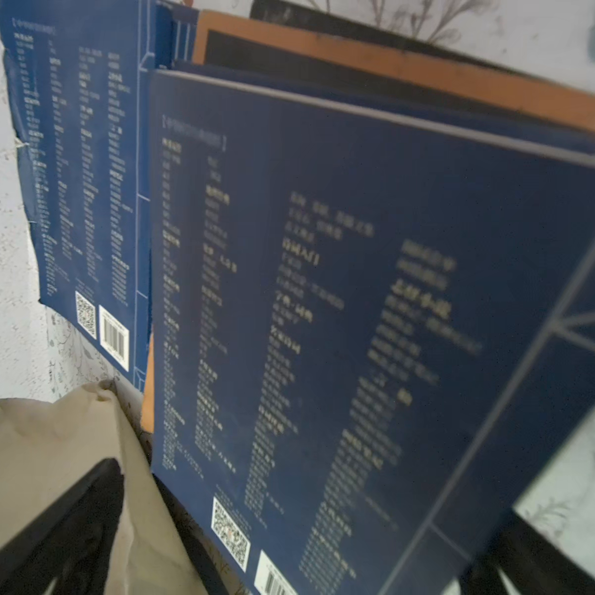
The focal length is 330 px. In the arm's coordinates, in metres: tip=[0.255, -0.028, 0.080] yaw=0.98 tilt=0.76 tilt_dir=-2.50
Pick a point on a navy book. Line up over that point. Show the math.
Navy book: pixel (375, 335)
Spot straight below the gripper: (306, 461)
Gap right in the picture ≈ 0.022 m
Gap up in the picture ≈ 0.045 m
Picture right, in the arm's axes = (cos(yaw), sin(yaw)) = (cos(0.98), sin(0.98)) = (0.557, 0.830)
Picture up, in the arm's axes = (-sin(yaw), cos(yaw)) = (-0.830, 0.557)
Move = gap right · picture right + gap up · picture up = 0.022 · (0.557, 0.830) + 0.045 · (-0.830, 0.557) = (-0.025, 0.043) m
Target = tip + move = (0.255, -0.028) + (-0.025, 0.043) = (0.230, 0.015) m
Length of the move = √((-0.025)² + 0.043²) = 0.050 m
Lined up to begin with (within 0.02 m)? 0.050 ≥ 0.02, so no
